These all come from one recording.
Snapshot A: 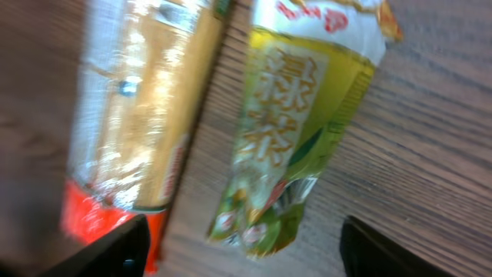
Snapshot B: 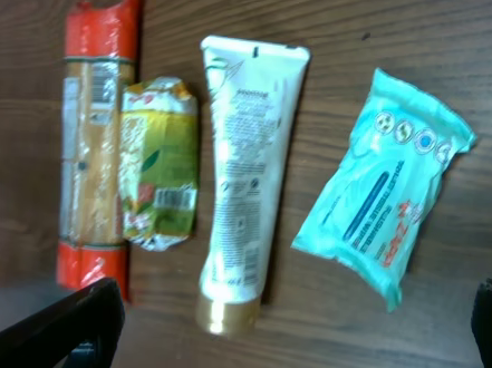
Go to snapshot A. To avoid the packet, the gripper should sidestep right.
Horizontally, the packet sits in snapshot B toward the right.
